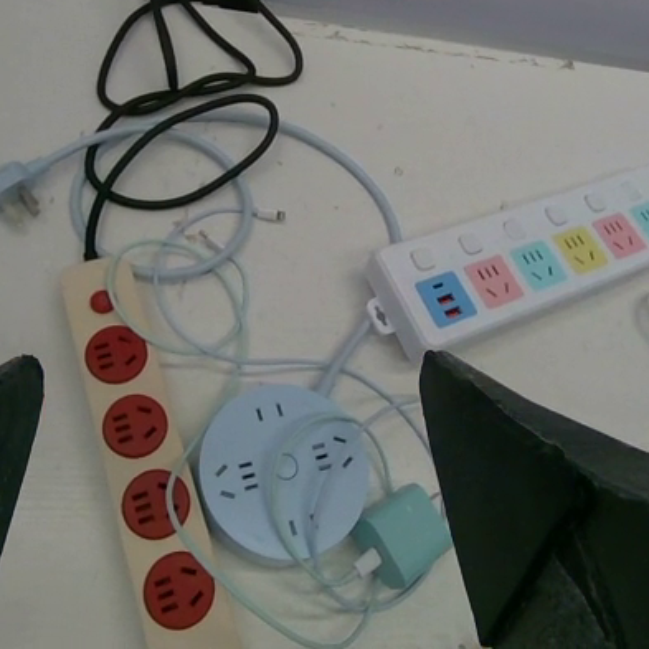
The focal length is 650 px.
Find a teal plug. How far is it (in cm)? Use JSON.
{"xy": [402, 525], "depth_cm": 36.1}
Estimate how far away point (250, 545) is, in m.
0.343
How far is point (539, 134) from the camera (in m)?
0.568
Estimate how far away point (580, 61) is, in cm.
65.2
